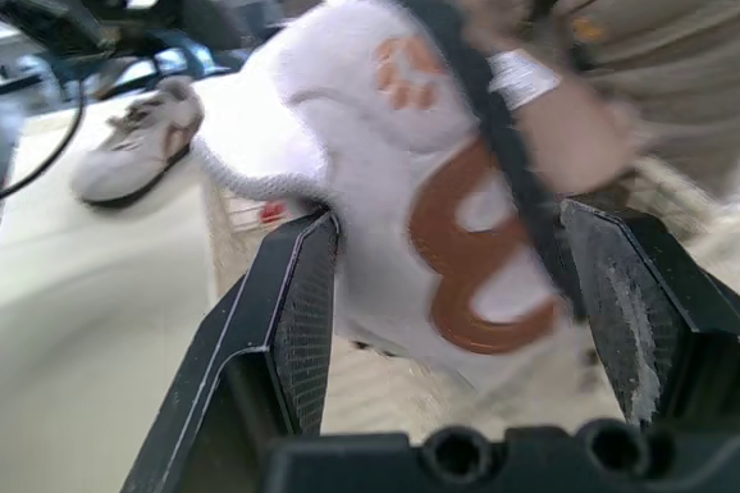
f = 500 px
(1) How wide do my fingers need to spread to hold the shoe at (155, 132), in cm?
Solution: 6.9 cm
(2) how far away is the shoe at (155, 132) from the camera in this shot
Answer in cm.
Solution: 47.1 cm
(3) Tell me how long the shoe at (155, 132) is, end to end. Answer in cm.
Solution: 15.0 cm
